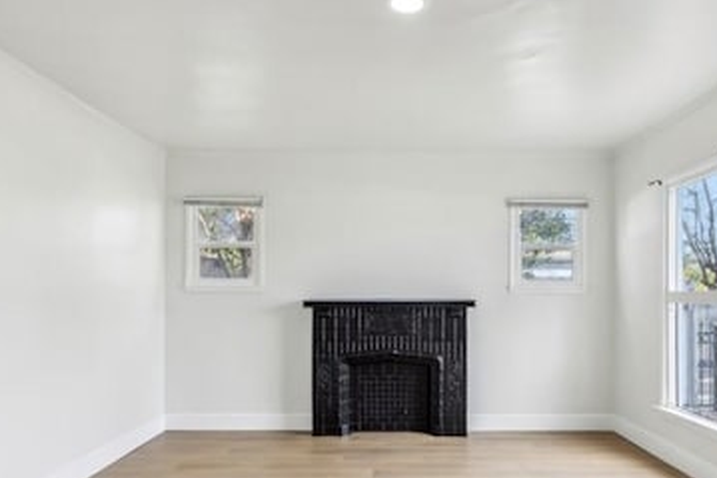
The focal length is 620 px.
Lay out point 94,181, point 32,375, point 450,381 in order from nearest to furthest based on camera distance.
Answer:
1. point 32,375
2. point 94,181
3. point 450,381

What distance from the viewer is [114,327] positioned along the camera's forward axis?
4.64 m

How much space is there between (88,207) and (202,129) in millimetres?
1118

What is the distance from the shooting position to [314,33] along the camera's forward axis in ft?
10.2

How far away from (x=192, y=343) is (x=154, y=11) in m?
3.38

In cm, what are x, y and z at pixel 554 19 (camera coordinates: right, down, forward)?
(90, -99, 289)

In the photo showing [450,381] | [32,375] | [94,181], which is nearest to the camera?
[32,375]

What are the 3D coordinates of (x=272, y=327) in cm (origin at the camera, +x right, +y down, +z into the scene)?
(-77, 81, 560)

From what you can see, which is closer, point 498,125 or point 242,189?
point 498,125

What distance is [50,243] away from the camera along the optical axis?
379 centimetres

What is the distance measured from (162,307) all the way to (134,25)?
10.1ft

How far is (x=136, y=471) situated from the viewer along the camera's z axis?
4.29 metres

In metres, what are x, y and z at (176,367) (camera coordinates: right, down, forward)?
(-1.63, 1.17, 5.61)

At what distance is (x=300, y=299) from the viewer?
5.62 meters

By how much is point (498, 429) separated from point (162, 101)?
3.82 meters

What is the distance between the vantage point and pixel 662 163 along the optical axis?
15.1 feet

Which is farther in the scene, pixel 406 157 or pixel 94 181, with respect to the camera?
pixel 406 157

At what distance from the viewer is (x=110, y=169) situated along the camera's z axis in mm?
4668

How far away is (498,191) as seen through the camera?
5624 mm

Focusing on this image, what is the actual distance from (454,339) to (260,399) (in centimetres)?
183

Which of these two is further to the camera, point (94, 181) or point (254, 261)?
point (254, 261)

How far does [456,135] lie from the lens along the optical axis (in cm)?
497

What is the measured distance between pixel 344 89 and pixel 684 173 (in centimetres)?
239
